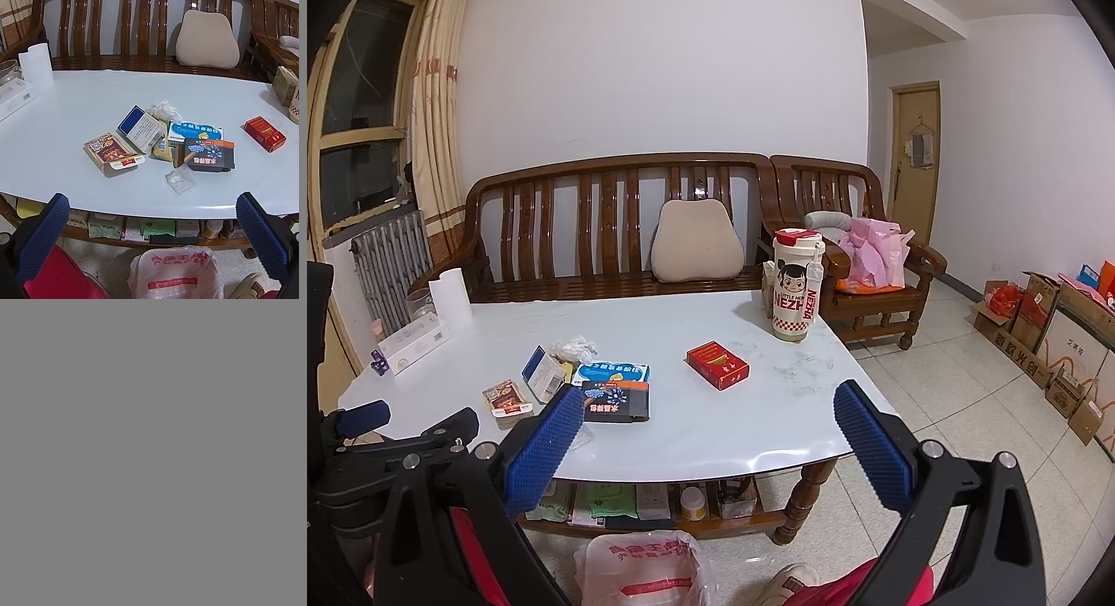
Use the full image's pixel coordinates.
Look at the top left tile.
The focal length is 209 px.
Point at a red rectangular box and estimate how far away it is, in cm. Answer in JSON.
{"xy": [265, 134], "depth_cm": 39.7}
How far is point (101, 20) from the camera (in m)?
1.306
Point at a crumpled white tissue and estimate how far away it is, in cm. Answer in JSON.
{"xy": [163, 109], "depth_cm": 39.0}
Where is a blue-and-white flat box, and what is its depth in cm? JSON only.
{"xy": [195, 131], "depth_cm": 39.9}
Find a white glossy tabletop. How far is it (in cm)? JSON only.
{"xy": [72, 124], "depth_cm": 44.0}
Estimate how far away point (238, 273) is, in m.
0.618
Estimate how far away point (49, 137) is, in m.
0.407
